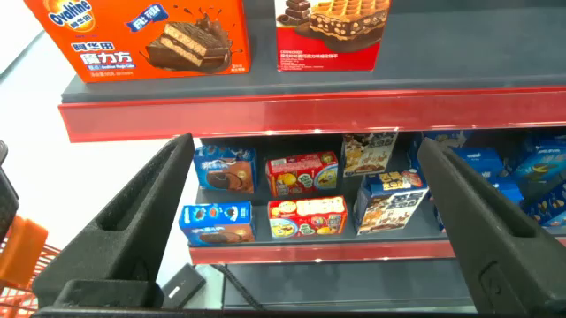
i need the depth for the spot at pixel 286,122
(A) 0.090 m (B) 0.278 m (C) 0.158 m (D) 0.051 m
B
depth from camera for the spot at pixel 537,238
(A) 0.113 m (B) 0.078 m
B
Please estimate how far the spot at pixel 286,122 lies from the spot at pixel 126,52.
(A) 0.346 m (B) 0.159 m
B
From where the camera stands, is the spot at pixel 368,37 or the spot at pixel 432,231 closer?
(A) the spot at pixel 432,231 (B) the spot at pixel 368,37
B
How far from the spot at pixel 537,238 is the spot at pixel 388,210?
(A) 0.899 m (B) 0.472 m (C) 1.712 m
B
